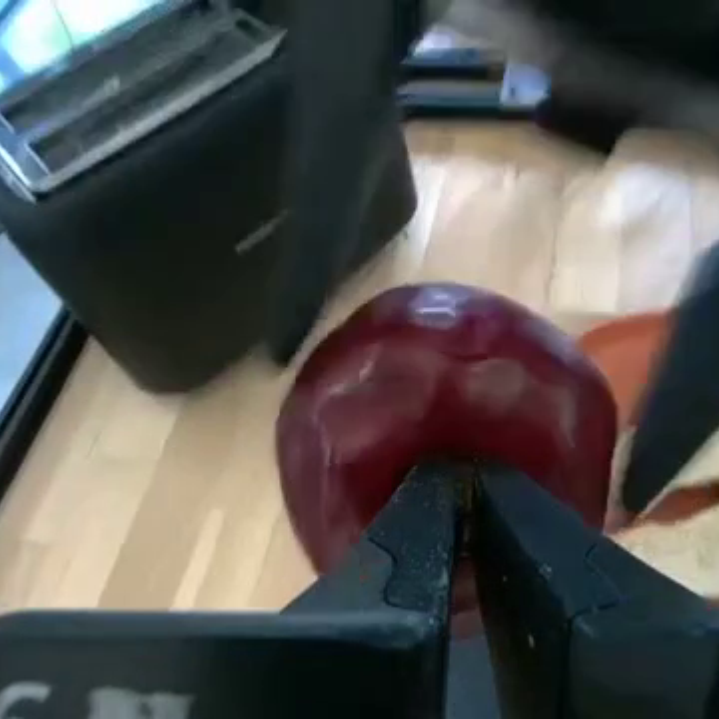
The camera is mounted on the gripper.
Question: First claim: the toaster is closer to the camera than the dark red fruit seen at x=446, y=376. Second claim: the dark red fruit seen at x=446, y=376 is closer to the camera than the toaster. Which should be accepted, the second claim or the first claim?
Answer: The second claim.

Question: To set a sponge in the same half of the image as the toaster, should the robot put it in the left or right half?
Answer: Left.

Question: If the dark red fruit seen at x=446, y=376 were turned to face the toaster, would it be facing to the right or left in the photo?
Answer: Left.

